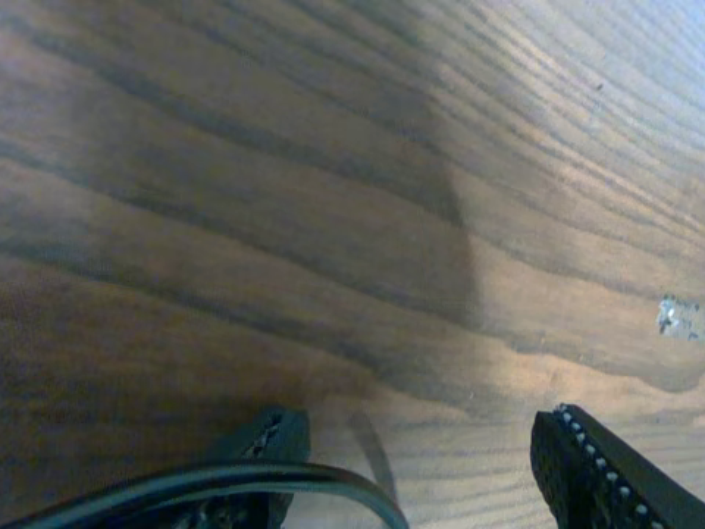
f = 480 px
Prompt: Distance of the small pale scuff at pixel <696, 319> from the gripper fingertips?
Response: 16.9 centimeters.

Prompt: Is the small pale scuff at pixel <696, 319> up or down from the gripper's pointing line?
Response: Down.

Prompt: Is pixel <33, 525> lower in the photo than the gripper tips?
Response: Yes.

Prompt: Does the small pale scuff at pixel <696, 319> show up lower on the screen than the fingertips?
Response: No.

